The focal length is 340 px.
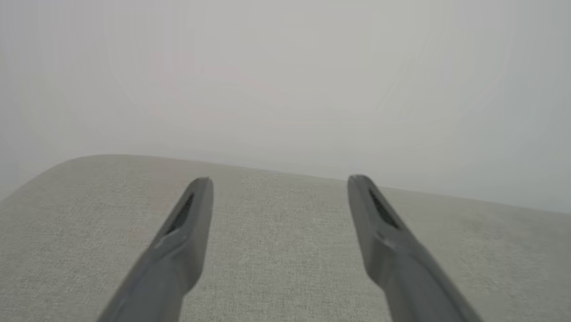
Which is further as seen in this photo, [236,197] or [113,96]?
[113,96]

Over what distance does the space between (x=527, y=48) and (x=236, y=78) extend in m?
0.513

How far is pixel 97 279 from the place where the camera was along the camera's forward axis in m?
0.275

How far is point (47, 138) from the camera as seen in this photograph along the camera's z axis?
607 mm

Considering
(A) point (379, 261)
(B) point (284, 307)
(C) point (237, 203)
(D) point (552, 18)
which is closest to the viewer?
(A) point (379, 261)

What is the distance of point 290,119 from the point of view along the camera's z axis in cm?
60.7

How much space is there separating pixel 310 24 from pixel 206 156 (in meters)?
0.301

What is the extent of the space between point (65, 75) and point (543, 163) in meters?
0.932

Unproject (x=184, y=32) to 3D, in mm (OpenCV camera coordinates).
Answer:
(-162, -207, 525)

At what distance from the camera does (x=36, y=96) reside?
1.867 ft

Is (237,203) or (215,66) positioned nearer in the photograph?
(237,203)

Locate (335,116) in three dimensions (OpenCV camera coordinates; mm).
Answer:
(90, -82, 608)

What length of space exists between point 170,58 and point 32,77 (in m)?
0.243

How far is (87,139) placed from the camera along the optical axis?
61.1cm

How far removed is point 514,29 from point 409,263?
2.149 ft

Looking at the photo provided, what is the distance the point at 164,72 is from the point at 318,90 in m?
0.266

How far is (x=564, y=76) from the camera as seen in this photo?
0.602m

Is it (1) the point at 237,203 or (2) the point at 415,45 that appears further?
(2) the point at 415,45

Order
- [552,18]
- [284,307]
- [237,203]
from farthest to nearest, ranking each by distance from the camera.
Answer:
1. [552,18]
2. [237,203]
3. [284,307]

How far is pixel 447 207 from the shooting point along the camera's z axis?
413 mm

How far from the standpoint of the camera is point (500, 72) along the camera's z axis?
1.933ft

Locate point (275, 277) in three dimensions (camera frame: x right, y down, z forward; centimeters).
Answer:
(-0.8, 9.9, 29.5)

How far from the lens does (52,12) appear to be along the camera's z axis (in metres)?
0.501
